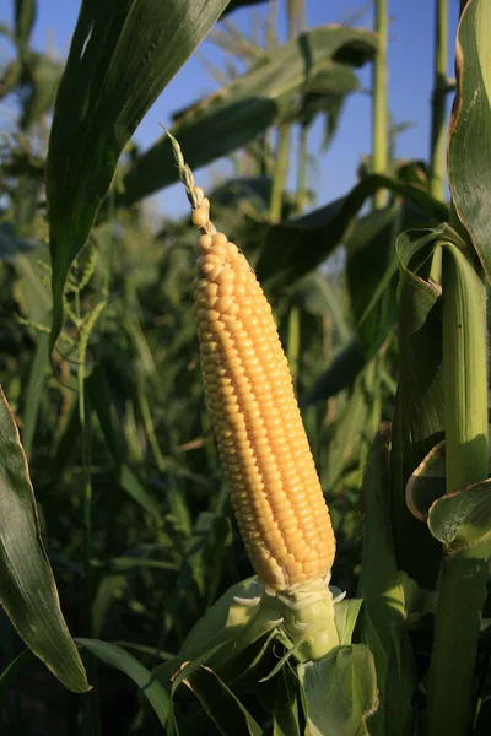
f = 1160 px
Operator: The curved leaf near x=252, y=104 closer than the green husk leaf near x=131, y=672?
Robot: no
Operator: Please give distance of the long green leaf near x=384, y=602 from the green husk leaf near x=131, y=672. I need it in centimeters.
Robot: 14.4 cm
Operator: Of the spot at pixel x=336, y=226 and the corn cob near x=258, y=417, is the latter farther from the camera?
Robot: no
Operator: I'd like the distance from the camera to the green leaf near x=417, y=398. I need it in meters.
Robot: 0.625 m
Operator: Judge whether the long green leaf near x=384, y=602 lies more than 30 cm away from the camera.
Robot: yes
